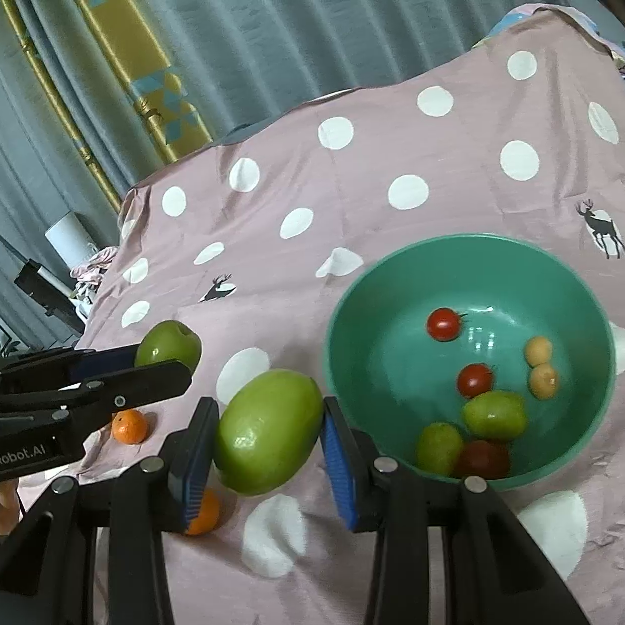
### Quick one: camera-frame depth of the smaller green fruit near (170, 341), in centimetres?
Depth: 15 centimetres.

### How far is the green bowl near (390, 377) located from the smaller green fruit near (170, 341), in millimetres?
About 183 millimetres, straight-line.

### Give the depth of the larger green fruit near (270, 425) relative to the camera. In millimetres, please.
It's about 95 millimetres away.

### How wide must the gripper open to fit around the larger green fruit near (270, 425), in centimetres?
It measures about 3 centimetres.

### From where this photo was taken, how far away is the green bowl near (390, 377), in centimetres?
25 centimetres.

